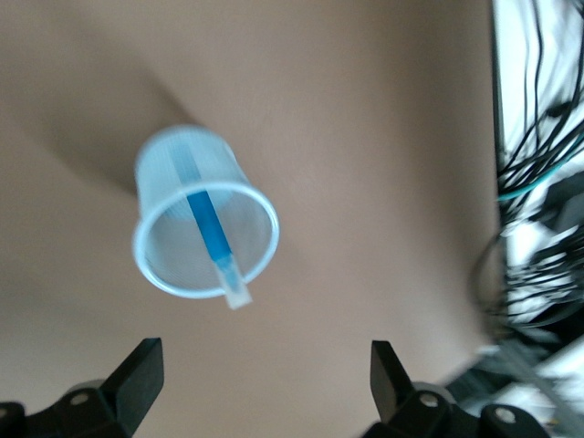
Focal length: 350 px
Is the gripper lined up with the light blue cup near 203,229 to within 3 cm?
A. No B. Yes
Answer: A
Compute the distance along the gripper's forward axis from the finger tips to the light blue cup near 203,229.
A. 15.5 cm B. 31.0 cm C. 61.8 cm D. 7.8 cm
Answer: D
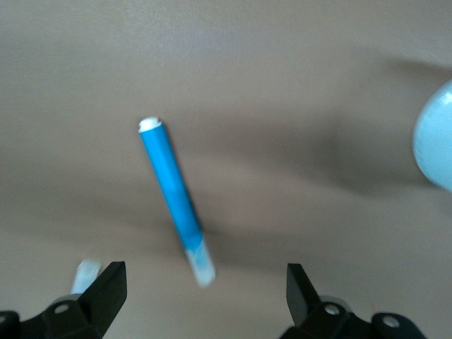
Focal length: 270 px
Is the gripper lined up with the blue marker near 174,194 to within 3 cm?
A. No B. Yes
Answer: A
Compute the distance along the gripper's forward axis from the finger tips to the blue marker near 174,194.
A. 3.3 cm B. 6.6 cm C. 13.0 cm D. 25.8 cm
Answer: A
